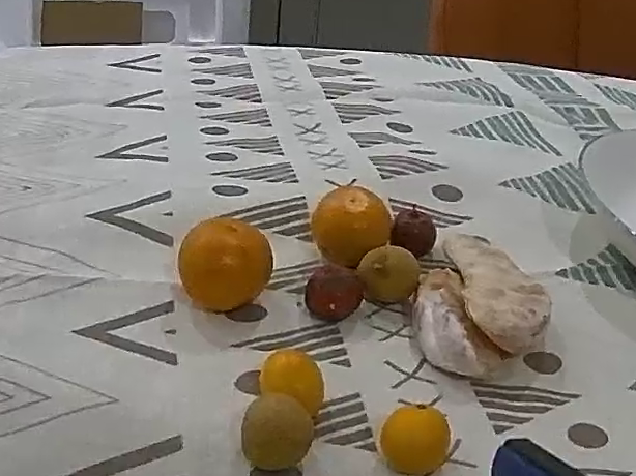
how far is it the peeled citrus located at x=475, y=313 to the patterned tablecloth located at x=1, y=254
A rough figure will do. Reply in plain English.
22 centimetres
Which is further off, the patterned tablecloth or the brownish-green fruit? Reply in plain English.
Looks like the patterned tablecloth.
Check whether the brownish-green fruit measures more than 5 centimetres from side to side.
no
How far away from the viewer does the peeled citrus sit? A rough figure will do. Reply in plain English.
30 centimetres or so.
